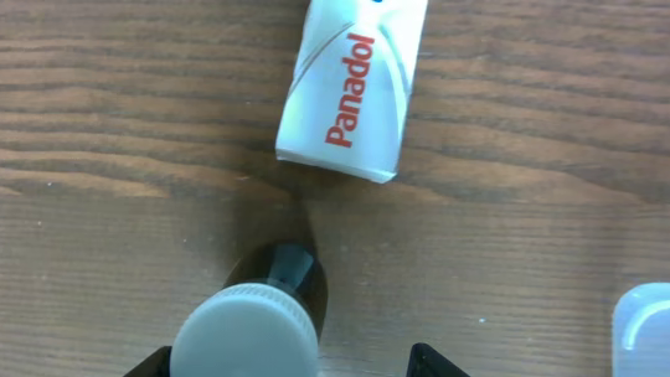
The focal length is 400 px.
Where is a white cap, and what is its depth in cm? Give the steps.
Pixel: (246, 346)
Endpoints: (170, 363), (317, 363)
Apparent size = 317 - 170 = 147 px
True size ≈ 2.9 cm
Distance = focal length × true size / apparent size = 400 × 2.9 / 147 = 7.9 cm
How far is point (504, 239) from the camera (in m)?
0.186
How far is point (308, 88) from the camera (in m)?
0.165
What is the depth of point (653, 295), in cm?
18.0
